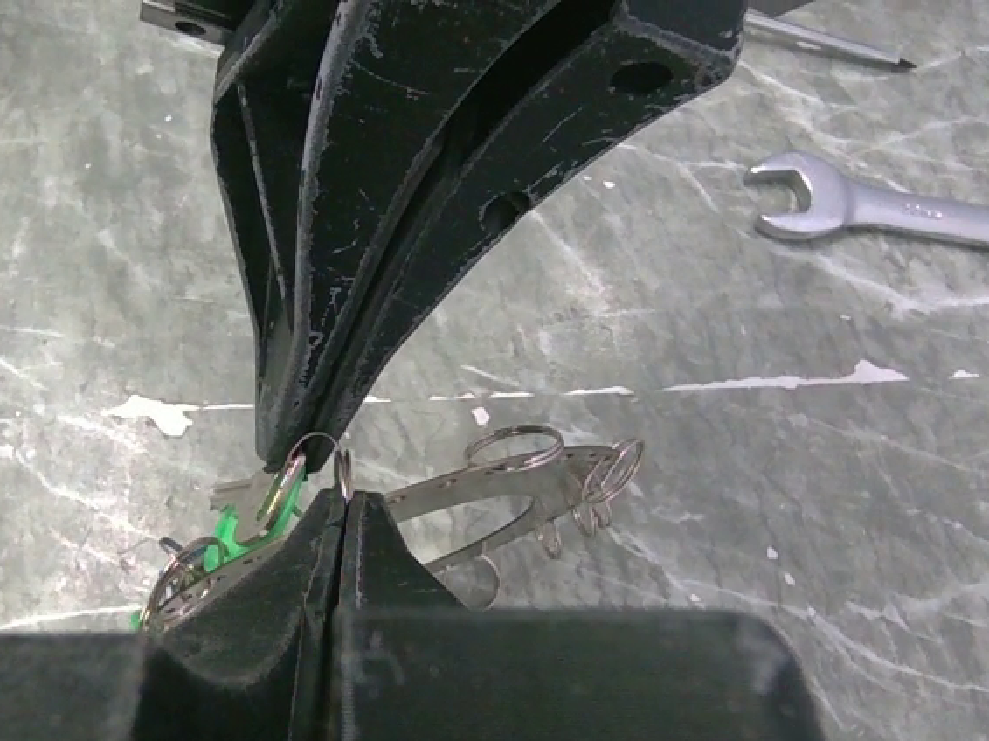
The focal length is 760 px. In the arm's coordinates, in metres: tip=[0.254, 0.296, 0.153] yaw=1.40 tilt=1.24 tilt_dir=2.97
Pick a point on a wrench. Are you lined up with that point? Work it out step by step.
Wrench: at (844, 205)
Where the gripper would land if it went straight down: (372, 605)
Offset right in the image ≈ 0.207 m
Offset up in the image ≈ 0.168 m
Image right, in the arm's axes = (cos(yaw), sin(yaw)) = (cos(1.40), sin(1.40)) = (0.170, 0.985)
Image up, in the arm's axes = (-sin(yaw), cos(yaw)) = (-0.985, 0.170)
Move = offset right × image right + offset up × image up = 0.207 × (0.170, 0.985) + 0.168 × (-0.985, 0.170) = (-0.130, 0.232) m
Goal = tip + move = (0.254, 0.296) + (-0.130, 0.232) = (0.124, 0.528) m
Distance to move = √((-0.130)² + 0.232²) = 0.266 m
Lined up (within 0.02 m)? 0.266 ≥ 0.02, so no
